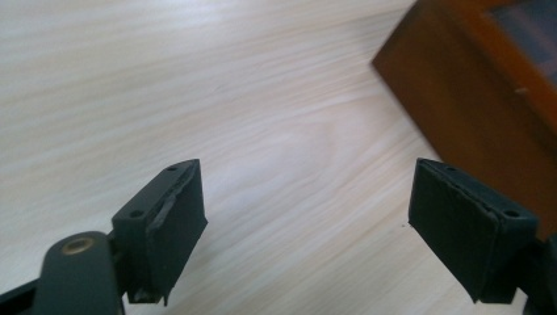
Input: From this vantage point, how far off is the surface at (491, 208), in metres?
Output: Estimated at 0.064 metres.
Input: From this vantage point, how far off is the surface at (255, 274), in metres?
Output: Estimated at 0.129 metres.
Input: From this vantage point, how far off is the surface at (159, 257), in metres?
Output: Estimated at 0.067 metres.
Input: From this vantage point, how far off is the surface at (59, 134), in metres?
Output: Estimated at 0.134 metres.
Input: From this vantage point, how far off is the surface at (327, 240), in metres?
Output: Estimated at 0.143 metres.
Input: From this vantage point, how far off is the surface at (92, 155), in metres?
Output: Estimated at 0.134 metres.
